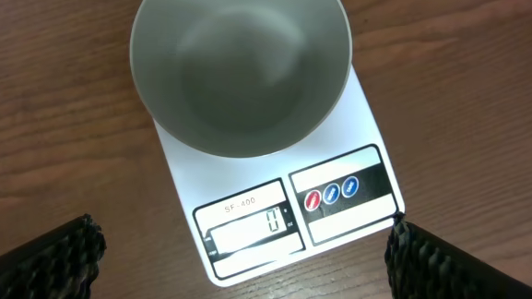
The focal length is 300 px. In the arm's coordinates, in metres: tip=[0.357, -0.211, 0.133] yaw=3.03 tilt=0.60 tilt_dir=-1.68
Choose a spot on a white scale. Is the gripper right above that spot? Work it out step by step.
White scale: pixel (277, 206)
Going straight down, the gripper lands at: (245, 205)
Error right in the image ≈ 0.022 m
Error up in the image ≈ -0.001 m
Image right, in the arm's axes = (cos(yaw), sin(yaw)) = (cos(3.03), sin(3.03)) = (-0.994, 0.111)
Image up, in the arm's axes = (-sin(yaw), cos(yaw)) = (-0.111, -0.994)
Move = error right × image right + error up × image up = 0.022 × (-0.994, 0.111) + (-0.001) × (-0.111, -0.994) = (-0.022, 0.003) m
New position = tip + move = (0.357, -0.211) + (-0.022, 0.003) = (0.335, -0.208) m
Distance to move = √((-0.022)² + 0.003²) = 0.022 m
Lined up (within 0.02 m)? 0.022 ≥ 0.02, so no
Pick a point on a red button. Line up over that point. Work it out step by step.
Red button: pixel (313, 197)
Going straight down, the gripper lands at: (245, 205)
Error right in the image ≈ 0.048 m
Error up in the image ≈ 0.006 m
Image right, in the arm's axes = (cos(yaw), sin(yaw)) = (cos(3.03), sin(3.03)) = (-0.994, 0.111)
Image up, in the arm's axes = (-sin(yaw), cos(yaw)) = (-0.111, -0.994)
Move = error right × image right + error up × image up = 0.048 × (-0.994, 0.111) + 0.006 × (-0.111, -0.994) = (-0.048, -0.001) m
New position = tip + move = (0.357, -0.211) + (-0.048, -0.001) = (0.309, -0.212) m
Distance to move = √((-0.048)² + (-0.001)²) = 0.048 m
Lined up before moving (within 0.02 m)? 0.048 ≥ 0.02, so no
